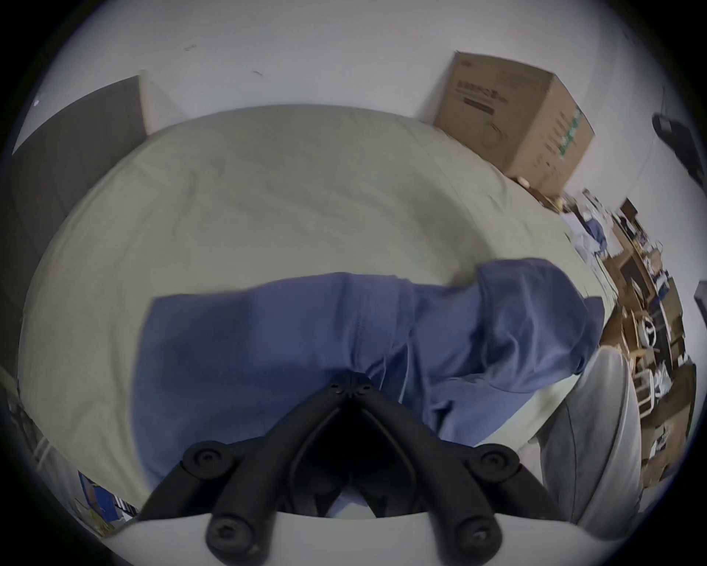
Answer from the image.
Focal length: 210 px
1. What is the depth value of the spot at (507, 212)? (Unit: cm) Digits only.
34.8
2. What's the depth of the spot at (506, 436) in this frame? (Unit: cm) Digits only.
11.9
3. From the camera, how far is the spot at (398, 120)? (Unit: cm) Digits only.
68.5
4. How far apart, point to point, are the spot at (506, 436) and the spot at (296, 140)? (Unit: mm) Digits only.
549
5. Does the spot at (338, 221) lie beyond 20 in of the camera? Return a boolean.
false
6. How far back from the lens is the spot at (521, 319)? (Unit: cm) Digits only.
12.4
